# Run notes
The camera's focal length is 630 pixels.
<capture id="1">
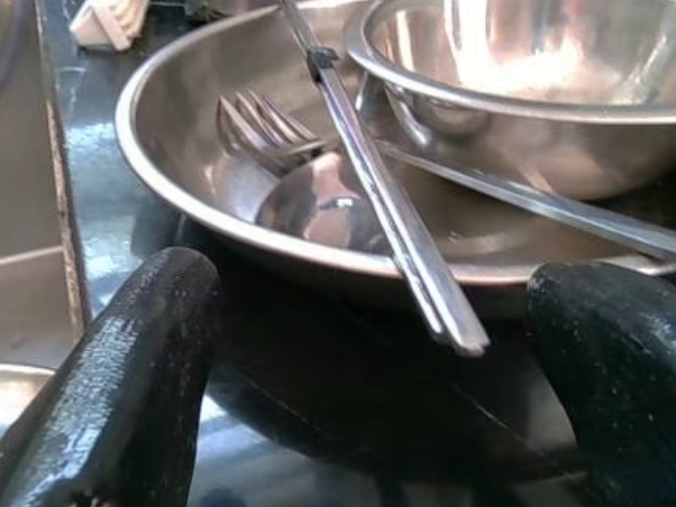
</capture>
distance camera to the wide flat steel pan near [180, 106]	0.201 m.
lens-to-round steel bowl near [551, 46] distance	0.218 m.
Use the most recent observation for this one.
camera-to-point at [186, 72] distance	0.210 m.
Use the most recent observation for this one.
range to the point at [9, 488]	0.053 m.
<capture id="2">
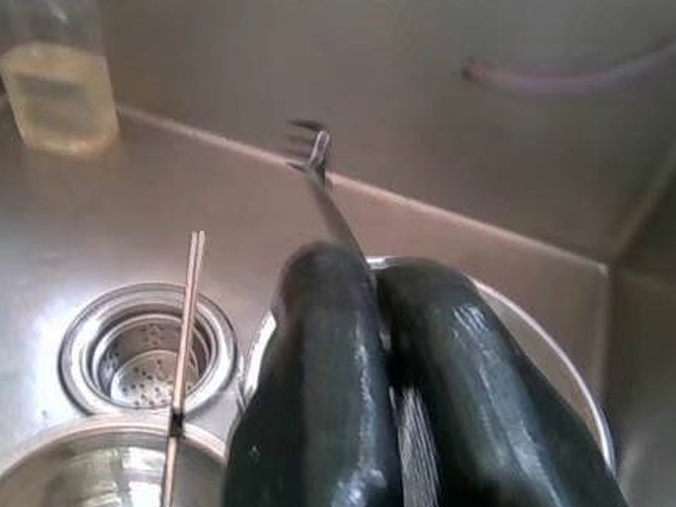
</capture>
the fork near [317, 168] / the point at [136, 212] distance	0.148 m.
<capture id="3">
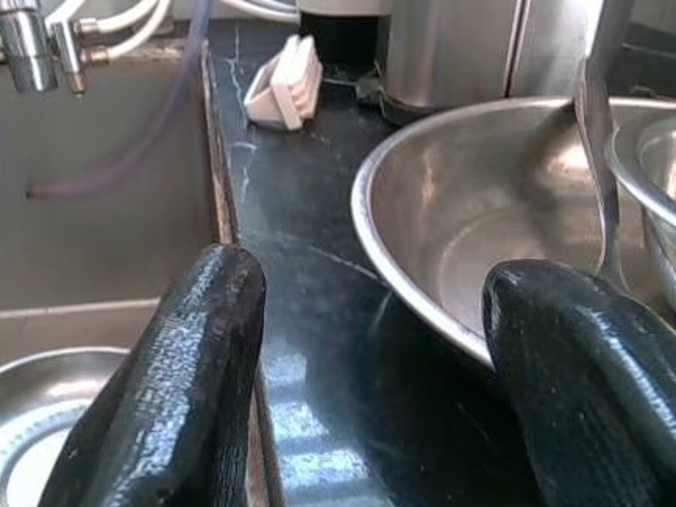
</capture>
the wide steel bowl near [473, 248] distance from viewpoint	0.209 m.
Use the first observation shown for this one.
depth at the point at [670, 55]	0.200 m.
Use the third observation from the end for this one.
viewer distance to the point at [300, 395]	0.134 m.
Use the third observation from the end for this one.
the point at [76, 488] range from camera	0.054 m.
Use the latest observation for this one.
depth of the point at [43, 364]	0.427 m.
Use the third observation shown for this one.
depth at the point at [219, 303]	0.075 m.
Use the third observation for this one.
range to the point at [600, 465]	0.068 m.
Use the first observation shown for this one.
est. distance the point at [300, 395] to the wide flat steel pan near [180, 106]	0.113 m.
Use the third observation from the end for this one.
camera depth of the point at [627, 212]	0.174 m.
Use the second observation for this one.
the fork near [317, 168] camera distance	0.503 m.
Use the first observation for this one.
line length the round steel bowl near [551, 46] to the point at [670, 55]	0.037 m.
